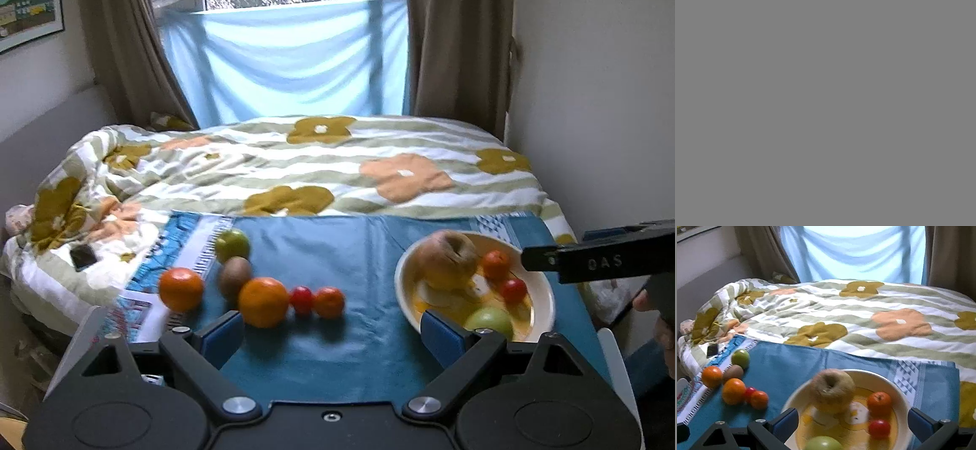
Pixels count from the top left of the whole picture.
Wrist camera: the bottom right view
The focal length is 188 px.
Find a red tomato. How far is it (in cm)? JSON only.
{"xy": [879, 429], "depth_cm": 25.6}
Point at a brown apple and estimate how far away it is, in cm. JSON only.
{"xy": [833, 387], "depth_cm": 27.8}
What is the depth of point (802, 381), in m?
0.38
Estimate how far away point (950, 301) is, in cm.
97.0
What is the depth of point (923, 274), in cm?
129.6
